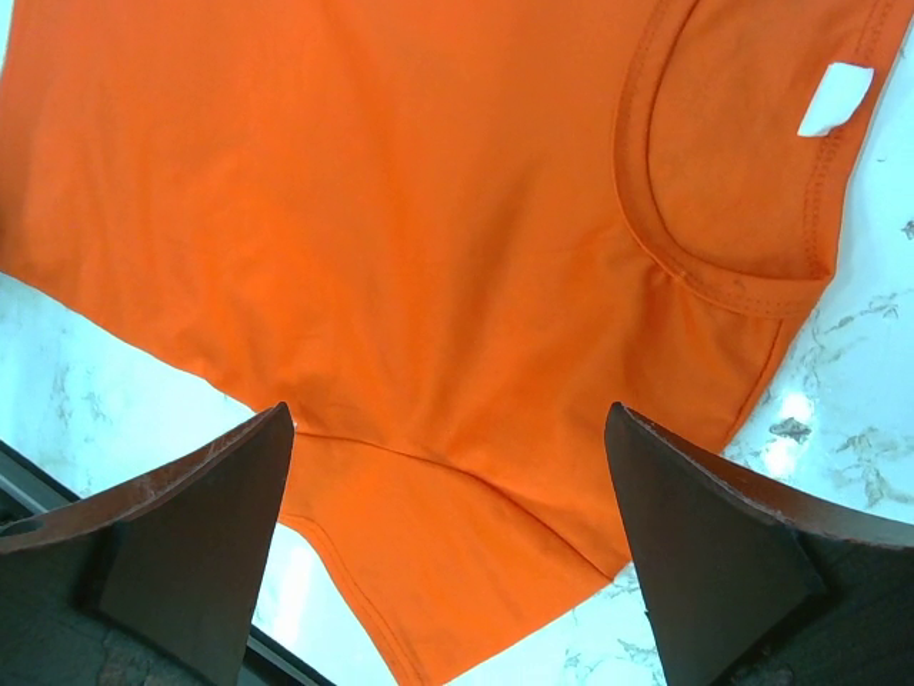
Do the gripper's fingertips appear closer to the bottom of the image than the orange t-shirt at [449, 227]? Yes.
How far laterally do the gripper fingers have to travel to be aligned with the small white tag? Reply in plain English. 14cm right or so.
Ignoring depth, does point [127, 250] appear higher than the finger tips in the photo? Yes.
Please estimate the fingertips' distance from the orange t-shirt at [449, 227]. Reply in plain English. Looks like 14cm.
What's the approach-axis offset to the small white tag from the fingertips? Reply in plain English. 11cm.
